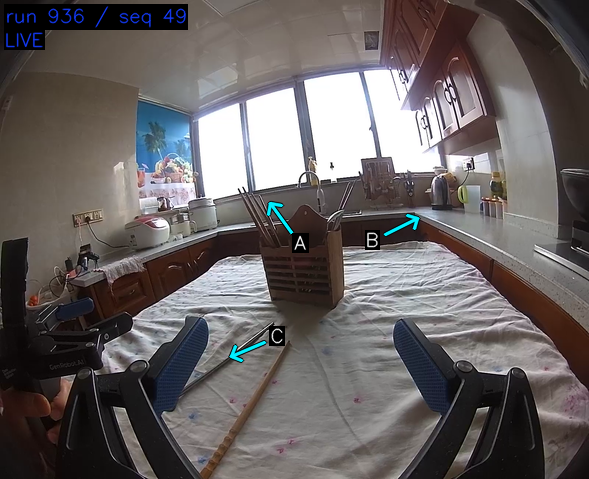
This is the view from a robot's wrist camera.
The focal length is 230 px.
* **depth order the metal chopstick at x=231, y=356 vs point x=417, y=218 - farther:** Point x=417, y=218
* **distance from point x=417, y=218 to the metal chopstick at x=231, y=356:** 1.27 metres
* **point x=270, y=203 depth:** 2.14 metres
